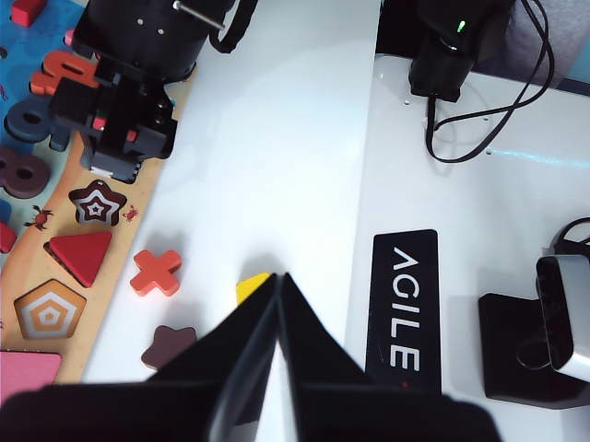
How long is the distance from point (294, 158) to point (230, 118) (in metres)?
0.091

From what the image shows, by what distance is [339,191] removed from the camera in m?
0.471

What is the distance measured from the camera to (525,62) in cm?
72.5

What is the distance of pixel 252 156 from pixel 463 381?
1.102 feet

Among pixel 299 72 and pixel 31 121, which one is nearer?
pixel 31 121

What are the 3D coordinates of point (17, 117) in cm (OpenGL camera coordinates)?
(-25.6, 9.4, -37.6)

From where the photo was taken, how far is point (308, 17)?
2.015ft

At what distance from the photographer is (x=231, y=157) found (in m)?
0.465

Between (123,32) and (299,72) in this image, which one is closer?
(123,32)

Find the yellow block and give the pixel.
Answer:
(253, 288)

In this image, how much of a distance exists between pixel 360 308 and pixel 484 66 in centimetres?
53.8

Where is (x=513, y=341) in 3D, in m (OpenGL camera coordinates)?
(0.228, -0.130, -0.457)

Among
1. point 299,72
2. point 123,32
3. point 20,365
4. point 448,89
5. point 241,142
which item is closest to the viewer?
point 123,32

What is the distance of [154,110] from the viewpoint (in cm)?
22.4

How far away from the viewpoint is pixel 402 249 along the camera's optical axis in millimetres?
518

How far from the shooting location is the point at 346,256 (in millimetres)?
432

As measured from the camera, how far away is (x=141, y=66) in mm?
215

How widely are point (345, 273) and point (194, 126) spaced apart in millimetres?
238
